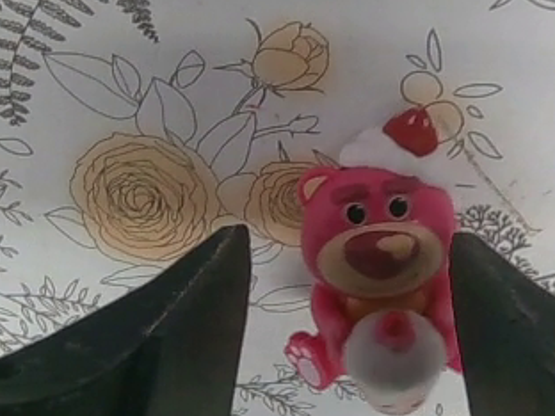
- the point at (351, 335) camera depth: 0.158 metres
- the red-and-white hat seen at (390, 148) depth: 0.160 metres
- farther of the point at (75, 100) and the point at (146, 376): the point at (75, 100)
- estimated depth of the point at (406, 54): 0.161 metres
